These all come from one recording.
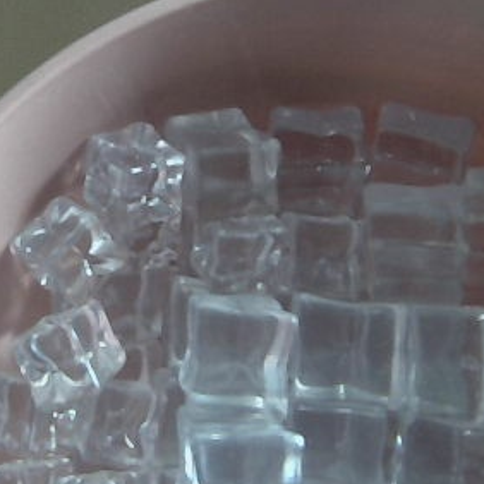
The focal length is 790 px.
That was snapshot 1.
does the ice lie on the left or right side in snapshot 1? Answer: Left.
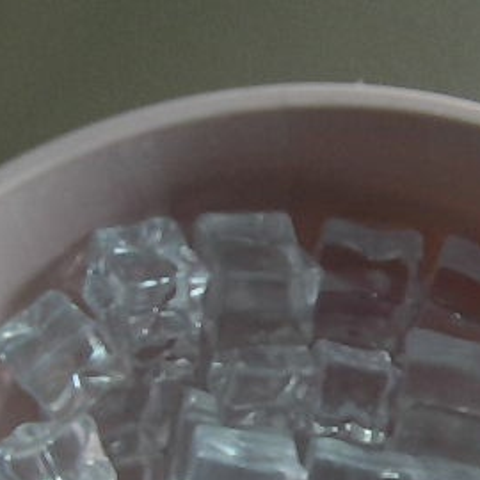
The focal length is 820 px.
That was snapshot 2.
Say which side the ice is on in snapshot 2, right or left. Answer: Left.
